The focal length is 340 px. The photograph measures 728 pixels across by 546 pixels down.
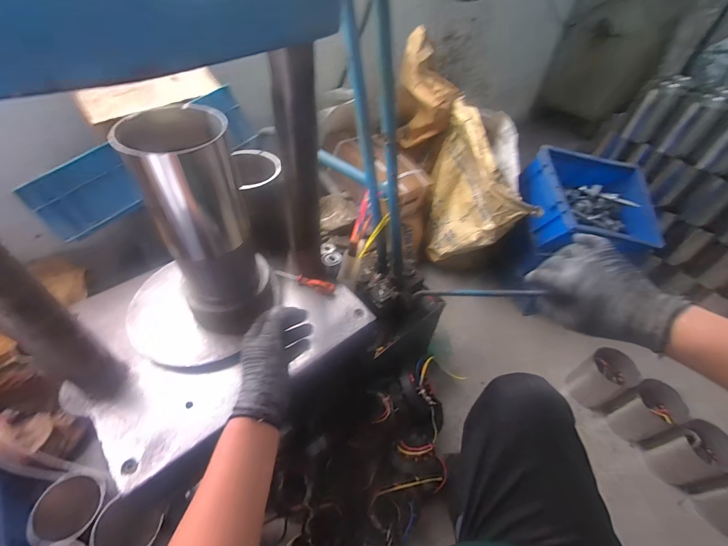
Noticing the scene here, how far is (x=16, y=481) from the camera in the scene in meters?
0.78

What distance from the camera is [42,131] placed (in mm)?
910

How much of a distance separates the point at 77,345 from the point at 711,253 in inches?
71.51

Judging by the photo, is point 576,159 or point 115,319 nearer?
point 115,319

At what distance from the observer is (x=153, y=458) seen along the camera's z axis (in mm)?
481

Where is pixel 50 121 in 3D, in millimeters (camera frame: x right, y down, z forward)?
(-854, -413, 931)

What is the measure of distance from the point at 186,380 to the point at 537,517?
23.23 inches

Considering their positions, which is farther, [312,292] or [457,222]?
[457,222]

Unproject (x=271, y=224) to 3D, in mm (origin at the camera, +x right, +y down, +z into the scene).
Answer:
(-203, -106, 750)

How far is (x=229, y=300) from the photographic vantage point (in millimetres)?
552

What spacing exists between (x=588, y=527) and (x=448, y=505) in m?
0.42

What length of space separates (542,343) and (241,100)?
112.9cm

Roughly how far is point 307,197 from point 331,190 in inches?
27.06

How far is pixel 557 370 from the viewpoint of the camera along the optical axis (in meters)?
1.11

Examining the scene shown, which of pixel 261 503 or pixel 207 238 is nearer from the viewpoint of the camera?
pixel 261 503

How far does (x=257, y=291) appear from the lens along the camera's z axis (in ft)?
1.94

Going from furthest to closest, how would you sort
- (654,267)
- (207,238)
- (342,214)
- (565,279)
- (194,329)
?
(654,267)
(342,214)
(194,329)
(207,238)
(565,279)

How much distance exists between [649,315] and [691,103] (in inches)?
48.50

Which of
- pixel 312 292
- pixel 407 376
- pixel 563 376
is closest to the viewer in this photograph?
pixel 312 292

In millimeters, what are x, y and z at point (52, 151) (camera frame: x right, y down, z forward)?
(-855, -333, 939)

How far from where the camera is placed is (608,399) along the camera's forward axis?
100.8 centimetres

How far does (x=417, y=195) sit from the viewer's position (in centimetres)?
122.2

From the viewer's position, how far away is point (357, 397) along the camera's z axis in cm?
86.9
